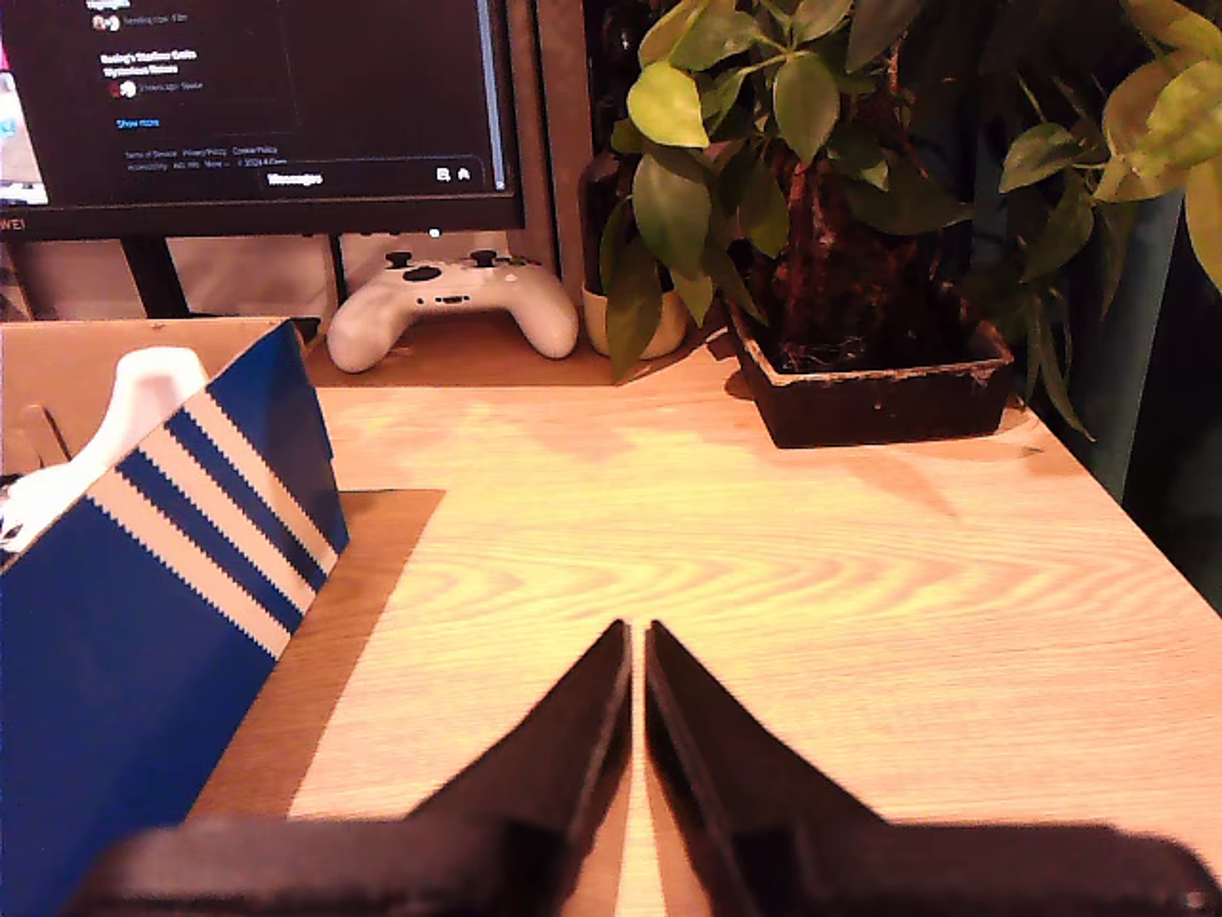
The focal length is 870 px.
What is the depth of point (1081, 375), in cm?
47.3
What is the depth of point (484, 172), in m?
0.417
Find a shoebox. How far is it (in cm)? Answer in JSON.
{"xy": [149, 612], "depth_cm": 25.4}
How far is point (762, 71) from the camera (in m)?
0.363
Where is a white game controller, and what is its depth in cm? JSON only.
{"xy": [485, 281], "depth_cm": 56.2}
